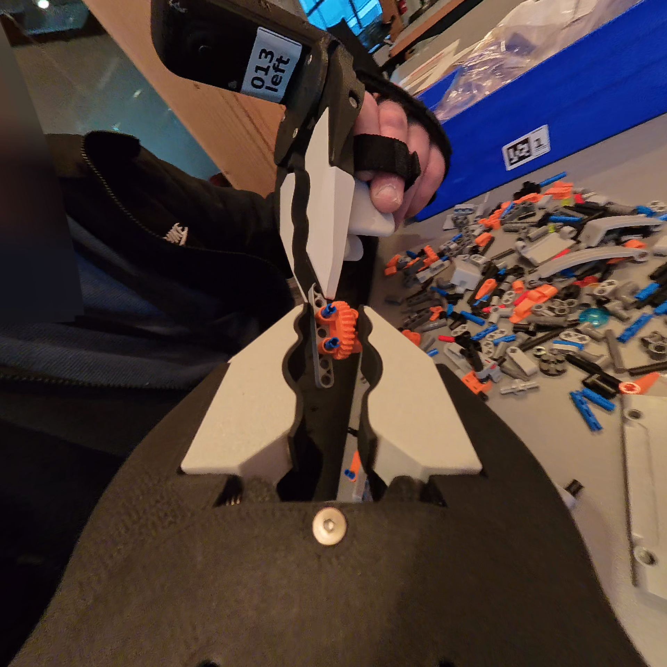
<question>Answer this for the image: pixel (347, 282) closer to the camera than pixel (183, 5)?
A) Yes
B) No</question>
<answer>B</answer>
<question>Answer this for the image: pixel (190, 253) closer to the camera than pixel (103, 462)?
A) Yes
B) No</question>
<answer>B</answer>
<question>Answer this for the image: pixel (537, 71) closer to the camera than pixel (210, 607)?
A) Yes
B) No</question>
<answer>B</answer>
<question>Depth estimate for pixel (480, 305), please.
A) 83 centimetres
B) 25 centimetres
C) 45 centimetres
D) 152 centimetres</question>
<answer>B</answer>
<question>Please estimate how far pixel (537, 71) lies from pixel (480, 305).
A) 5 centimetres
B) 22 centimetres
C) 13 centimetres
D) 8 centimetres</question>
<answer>B</answer>
